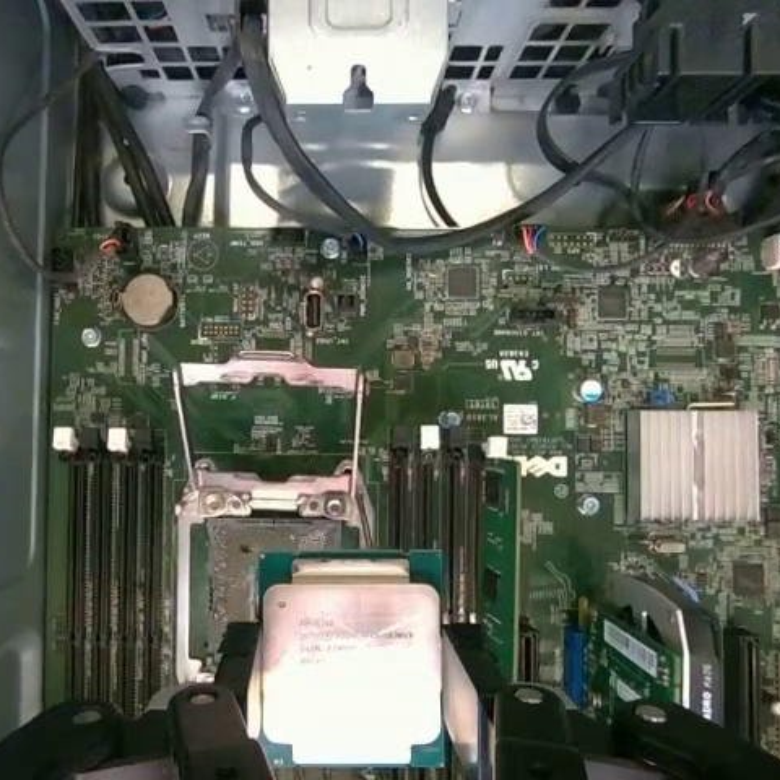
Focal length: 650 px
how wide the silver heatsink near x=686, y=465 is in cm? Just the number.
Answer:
4.7
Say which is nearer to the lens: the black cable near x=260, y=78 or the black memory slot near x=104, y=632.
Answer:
black cable
